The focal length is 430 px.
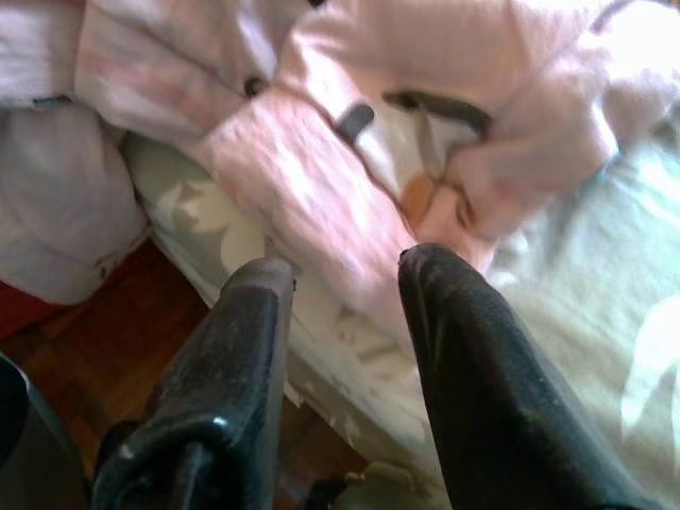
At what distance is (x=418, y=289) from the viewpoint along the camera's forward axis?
0.09 metres

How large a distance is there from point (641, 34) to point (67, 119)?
0.874 ft

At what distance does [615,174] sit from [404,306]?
0.587 ft

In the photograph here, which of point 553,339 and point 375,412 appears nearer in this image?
point 553,339

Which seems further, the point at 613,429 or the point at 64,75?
the point at 64,75

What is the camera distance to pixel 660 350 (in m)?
0.18

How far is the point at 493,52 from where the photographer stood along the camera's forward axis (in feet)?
0.50

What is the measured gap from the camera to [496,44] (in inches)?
5.98

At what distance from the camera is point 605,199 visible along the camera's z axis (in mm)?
212

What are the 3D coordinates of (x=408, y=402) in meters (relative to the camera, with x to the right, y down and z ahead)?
(0.039, 0.077, 0.216)

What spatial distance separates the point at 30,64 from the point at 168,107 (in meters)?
0.06

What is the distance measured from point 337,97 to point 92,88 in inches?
5.22

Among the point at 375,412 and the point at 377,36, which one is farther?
the point at 375,412

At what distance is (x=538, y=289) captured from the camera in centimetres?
19.8

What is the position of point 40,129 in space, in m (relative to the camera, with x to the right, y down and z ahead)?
(-0.158, -0.067, 0.229)

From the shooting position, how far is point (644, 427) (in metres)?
0.17

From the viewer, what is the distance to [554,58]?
144mm

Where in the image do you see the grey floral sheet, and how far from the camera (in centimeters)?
(554, 307), 19.4 centimeters
